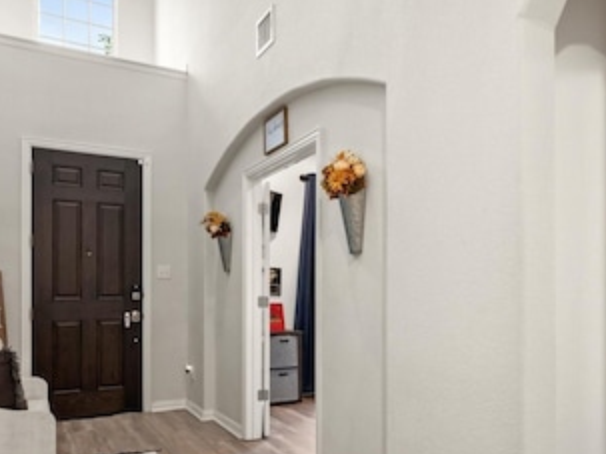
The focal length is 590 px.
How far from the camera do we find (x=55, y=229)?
5.57 m

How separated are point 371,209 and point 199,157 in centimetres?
306

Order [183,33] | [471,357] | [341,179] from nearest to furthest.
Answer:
[471,357]
[341,179]
[183,33]

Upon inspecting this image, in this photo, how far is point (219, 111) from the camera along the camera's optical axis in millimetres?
5219

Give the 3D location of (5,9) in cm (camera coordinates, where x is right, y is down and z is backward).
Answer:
(-310, -226, -710)

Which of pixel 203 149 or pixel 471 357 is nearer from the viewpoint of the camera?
pixel 471 357

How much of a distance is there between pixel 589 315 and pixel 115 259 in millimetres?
4556

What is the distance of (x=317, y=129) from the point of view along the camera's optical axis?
11.7ft

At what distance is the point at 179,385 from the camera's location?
569 cm

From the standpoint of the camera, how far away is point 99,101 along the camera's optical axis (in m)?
5.86

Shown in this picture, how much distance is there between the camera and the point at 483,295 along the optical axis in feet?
6.53

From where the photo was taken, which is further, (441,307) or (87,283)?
(87,283)

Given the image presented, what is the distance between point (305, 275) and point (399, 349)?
13.5 feet

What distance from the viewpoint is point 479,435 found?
195 cm

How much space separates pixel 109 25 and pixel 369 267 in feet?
19.2

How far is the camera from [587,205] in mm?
2128

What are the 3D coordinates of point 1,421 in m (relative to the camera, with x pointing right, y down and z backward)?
(-1.35, 0.90, -2.79)

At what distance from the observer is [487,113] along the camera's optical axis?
6.70ft

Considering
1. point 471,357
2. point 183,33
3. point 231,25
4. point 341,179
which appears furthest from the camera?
point 183,33

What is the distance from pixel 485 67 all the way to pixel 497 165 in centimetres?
36

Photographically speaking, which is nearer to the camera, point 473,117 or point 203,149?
point 473,117

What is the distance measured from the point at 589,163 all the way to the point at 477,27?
0.65 m

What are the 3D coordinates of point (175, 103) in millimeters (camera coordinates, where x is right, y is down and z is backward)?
(-1189, -1161, -6126)
